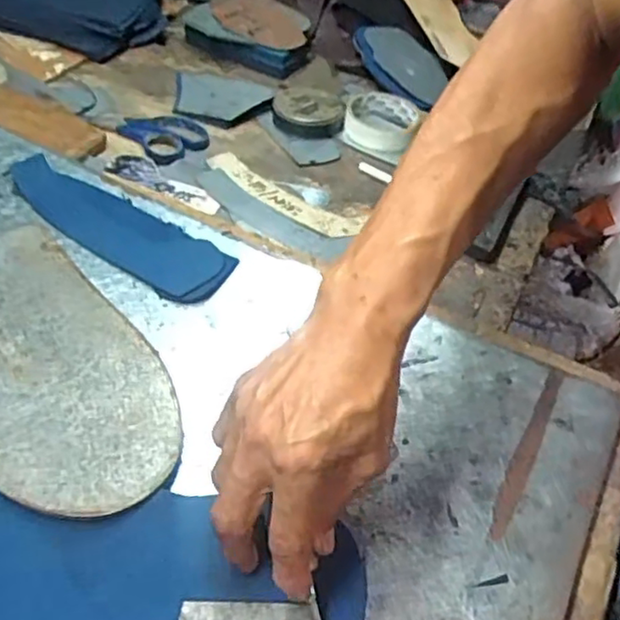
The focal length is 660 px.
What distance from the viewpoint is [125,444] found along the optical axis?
416mm

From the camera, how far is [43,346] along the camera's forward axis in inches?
18.23

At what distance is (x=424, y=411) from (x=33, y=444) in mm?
252

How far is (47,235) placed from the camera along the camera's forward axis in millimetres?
546

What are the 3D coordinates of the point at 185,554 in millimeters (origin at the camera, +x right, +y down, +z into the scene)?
(-70, 138, 378)

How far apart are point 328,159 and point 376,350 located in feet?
1.329

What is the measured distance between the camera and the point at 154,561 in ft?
1.225

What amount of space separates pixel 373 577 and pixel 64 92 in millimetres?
605

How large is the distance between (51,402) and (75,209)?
0.201 meters

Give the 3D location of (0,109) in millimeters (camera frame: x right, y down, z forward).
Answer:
(-313, -202, 663)

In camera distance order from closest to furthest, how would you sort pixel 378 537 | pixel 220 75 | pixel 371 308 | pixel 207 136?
pixel 371 308, pixel 378 537, pixel 207 136, pixel 220 75

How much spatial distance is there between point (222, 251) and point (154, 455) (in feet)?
0.642

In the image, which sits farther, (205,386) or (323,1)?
(323,1)

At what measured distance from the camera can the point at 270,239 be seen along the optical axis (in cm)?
57.2

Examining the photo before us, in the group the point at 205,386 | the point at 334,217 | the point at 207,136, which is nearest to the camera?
the point at 205,386

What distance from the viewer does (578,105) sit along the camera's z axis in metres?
0.363

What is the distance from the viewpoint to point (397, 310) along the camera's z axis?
13.31 inches

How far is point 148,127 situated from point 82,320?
28.7 centimetres

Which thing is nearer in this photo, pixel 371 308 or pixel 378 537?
pixel 371 308

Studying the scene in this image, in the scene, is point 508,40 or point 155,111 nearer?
point 508,40

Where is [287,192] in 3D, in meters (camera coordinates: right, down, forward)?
(-0.022, -0.116, 0.645)

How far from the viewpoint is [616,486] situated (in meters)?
0.428

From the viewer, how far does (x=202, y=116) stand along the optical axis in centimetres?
72.2
